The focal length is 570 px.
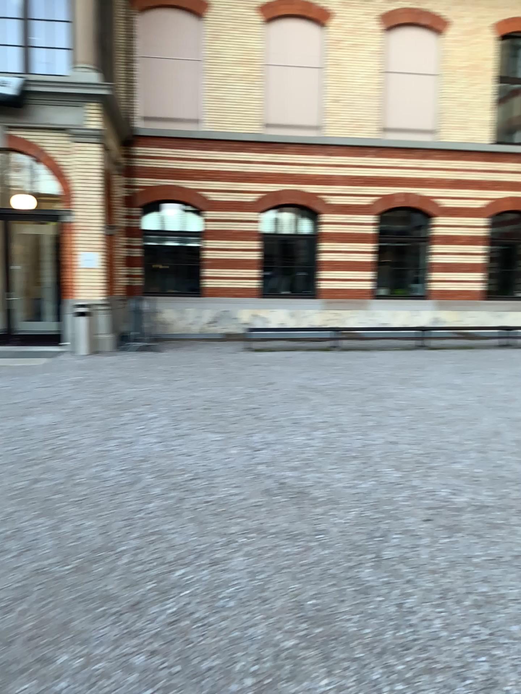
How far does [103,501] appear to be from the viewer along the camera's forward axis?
3.96m

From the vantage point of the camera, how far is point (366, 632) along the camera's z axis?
2547 mm

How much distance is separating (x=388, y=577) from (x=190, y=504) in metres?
1.49

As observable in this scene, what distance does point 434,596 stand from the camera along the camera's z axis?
2.83 metres

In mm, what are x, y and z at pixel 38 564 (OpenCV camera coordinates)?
(-1208, 1226, 3127)

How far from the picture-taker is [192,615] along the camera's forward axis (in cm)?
265

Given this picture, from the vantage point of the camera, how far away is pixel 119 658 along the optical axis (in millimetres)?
2357

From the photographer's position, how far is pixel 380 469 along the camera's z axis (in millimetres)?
4652

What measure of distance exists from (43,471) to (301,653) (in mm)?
2818

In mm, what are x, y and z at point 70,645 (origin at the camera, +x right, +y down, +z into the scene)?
(-805, 1305, 2443)

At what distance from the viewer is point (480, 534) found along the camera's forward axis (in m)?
3.53

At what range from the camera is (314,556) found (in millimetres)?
3234

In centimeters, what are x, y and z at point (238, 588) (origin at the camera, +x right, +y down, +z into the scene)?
(-10, 125, 288)

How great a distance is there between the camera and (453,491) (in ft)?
13.8

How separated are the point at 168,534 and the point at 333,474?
5.12 feet
